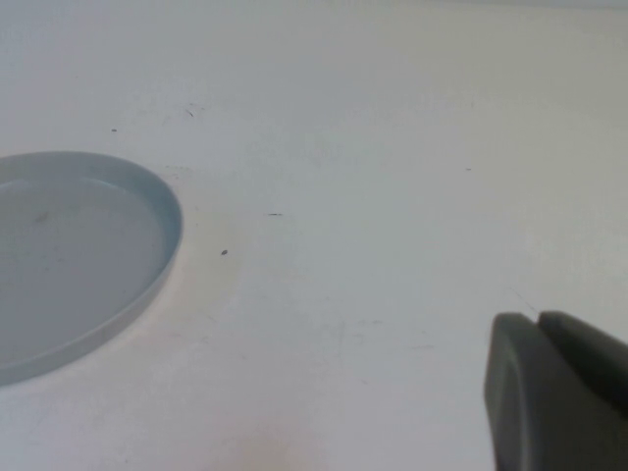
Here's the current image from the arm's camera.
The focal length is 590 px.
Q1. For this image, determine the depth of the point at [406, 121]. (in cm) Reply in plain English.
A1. The camera is 45.4 cm from the point at [406, 121].

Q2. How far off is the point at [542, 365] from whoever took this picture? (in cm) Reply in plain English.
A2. 9.2 cm from the camera.

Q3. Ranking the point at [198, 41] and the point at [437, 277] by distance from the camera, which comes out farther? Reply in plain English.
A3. Farther: the point at [198, 41]

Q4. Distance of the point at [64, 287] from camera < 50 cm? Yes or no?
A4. Yes

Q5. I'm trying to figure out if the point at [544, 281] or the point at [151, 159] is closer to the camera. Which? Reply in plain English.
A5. the point at [544, 281]

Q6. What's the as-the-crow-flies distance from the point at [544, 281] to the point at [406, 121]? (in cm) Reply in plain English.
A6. Close to 18.2 cm.

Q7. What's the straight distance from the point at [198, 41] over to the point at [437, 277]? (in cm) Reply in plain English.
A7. Around 36.1 cm.

